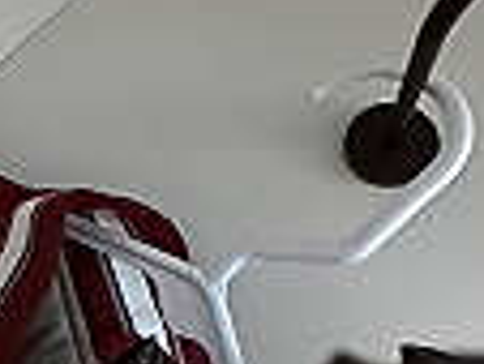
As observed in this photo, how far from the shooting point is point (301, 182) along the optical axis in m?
0.212

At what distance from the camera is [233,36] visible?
0.251m

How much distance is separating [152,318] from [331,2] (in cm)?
21.0

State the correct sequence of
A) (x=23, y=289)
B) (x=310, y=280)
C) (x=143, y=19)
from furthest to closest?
(x=143, y=19) → (x=310, y=280) → (x=23, y=289)

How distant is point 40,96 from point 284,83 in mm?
177

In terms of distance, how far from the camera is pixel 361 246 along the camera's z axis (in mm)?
192

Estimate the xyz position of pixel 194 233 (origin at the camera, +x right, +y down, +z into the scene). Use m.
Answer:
(-0.026, 0.029, 0.213)

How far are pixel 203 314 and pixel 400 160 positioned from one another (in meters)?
0.126

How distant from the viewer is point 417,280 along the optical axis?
18.7 centimetres

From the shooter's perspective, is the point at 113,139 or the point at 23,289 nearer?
the point at 23,289

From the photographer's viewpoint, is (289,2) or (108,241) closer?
(108,241)

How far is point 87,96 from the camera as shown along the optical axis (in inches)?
10.31

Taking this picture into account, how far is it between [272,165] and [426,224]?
8.3 centimetres

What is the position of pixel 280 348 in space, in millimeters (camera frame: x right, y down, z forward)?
(18, 81, 186)

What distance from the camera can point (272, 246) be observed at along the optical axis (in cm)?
20.0

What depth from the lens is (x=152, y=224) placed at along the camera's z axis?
185 millimetres

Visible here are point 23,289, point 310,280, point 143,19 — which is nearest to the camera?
point 23,289

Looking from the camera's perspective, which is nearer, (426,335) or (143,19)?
(426,335)

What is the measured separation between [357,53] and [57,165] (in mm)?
200

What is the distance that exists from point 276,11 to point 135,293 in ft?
0.627

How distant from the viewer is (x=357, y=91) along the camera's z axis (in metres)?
0.223

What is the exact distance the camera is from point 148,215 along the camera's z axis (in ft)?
0.601

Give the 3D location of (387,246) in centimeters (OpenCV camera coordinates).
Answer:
(7.1, 3.2, 19.5)
